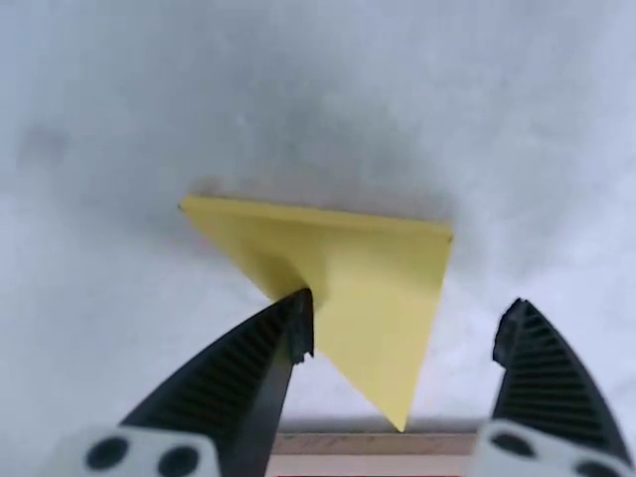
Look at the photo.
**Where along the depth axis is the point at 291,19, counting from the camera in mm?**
Roughly 102 millimetres.

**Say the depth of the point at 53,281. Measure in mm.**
128 millimetres from the camera.

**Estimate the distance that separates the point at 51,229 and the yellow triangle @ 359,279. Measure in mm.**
Straight line: 85 millimetres.

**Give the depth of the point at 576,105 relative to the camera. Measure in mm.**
Maybe 111 millimetres.

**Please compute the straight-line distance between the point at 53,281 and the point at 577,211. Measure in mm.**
The distance is about 147 millimetres.

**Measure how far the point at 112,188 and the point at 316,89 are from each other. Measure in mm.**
Somewhere around 58 millimetres.

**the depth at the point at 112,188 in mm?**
Roughly 117 millimetres.

